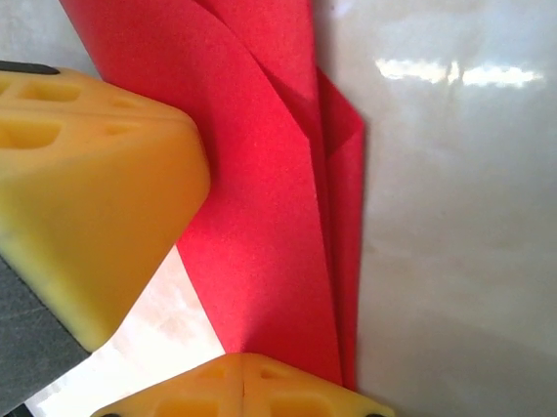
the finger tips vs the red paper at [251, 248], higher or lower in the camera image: lower
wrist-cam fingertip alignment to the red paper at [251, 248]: 0.0 in right, 1.4 in up
